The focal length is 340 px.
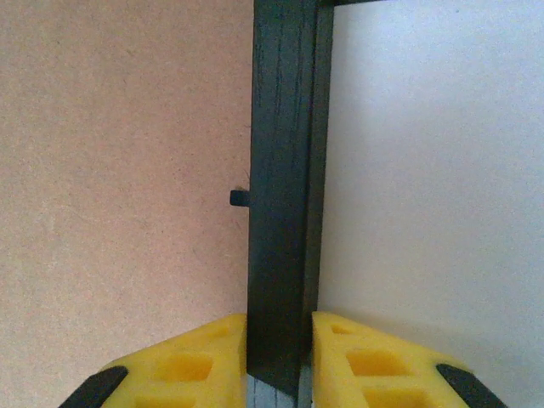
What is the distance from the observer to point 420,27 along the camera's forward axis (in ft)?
0.247

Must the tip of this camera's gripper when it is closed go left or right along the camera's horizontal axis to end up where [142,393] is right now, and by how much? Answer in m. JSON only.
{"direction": "left", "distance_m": 0.024}

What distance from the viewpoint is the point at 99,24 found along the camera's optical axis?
0.109 metres

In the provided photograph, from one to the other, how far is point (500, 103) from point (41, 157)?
14.9 cm

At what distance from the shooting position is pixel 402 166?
0.081 meters

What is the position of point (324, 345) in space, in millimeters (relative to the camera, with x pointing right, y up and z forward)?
(11, -29, 72)

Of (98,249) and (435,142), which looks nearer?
(435,142)

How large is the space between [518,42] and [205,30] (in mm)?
76

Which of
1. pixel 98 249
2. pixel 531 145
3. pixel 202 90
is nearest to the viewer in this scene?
pixel 531 145

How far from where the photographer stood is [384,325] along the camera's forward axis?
3.47 inches

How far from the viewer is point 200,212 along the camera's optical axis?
10.2cm

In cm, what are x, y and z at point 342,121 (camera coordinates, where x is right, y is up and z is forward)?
(1.8, 2.2, 8.5)

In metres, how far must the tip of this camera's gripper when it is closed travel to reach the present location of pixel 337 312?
0.017

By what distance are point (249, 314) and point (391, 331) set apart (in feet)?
0.123

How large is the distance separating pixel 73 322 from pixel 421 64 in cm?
15.0

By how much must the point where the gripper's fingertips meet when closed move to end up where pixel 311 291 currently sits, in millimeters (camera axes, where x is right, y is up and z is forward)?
(8, 13, -8)

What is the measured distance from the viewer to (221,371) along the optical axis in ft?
0.204

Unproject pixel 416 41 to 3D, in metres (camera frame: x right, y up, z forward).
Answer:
(0.033, 0.038, 0.076)

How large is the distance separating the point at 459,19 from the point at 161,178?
3.48 inches

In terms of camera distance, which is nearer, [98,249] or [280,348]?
[280,348]

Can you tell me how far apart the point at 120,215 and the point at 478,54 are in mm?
112

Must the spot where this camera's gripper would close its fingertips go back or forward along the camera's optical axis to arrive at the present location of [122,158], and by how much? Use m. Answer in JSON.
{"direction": "forward", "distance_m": 0.018}

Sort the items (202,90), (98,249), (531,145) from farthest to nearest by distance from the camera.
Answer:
(98,249) → (202,90) → (531,145)

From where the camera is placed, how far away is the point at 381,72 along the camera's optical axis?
8.0cm

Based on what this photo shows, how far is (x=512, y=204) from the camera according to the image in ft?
0.239

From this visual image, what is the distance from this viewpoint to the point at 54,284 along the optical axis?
135 mm

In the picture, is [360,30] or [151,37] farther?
[151,37]
